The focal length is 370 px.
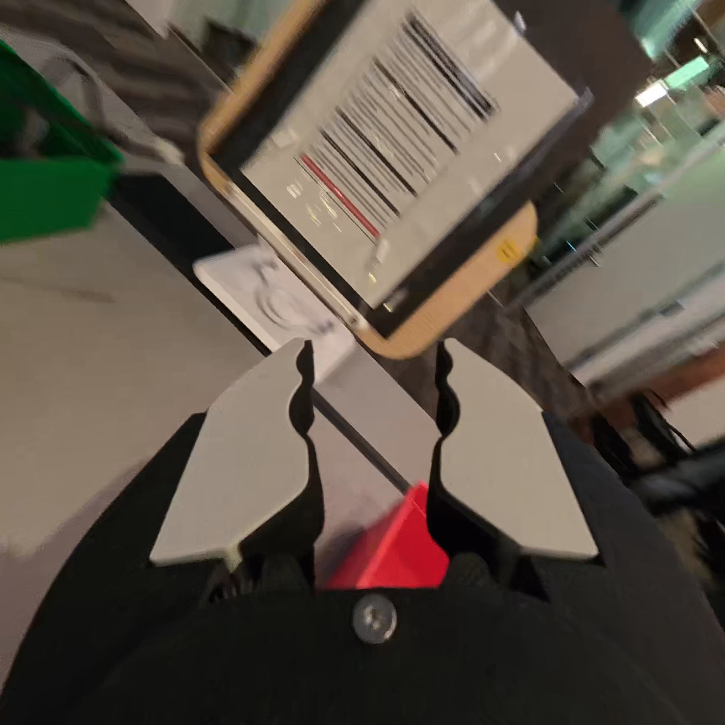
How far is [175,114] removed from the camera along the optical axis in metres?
2.126

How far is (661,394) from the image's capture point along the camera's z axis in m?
2.422

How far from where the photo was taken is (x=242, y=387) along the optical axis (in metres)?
0.103

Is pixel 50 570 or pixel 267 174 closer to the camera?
pixel 50 570

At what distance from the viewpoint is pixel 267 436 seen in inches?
3.41

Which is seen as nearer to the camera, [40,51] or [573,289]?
[40,51]

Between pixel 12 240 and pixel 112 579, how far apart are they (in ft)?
1.530

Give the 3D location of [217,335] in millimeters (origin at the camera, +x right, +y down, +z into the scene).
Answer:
(-179, -34, 467)

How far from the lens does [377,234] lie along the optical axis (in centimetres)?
40.5

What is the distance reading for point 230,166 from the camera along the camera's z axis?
41.3cm

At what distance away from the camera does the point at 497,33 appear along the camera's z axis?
340 millimetres

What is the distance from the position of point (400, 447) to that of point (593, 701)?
52.2 centimetres

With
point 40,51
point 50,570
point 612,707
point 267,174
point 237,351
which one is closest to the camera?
point 612,707

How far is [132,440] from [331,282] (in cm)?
25.0

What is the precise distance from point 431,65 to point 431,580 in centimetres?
54.2

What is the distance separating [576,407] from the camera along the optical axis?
3.535 meters

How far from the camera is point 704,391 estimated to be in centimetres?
389.4

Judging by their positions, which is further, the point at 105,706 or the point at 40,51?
the point at 40,51

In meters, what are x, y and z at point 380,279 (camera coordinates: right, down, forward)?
(0.021, -0.095, 0.414)

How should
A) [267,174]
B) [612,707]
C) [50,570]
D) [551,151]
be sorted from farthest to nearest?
1. [267,174]
2. [551,151]
3. [50,570]
4. [612,707]

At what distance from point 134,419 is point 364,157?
348mm

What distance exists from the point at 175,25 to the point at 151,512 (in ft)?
13.103

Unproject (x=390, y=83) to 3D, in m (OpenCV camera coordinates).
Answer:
(0.029, -0.282, 0.368)
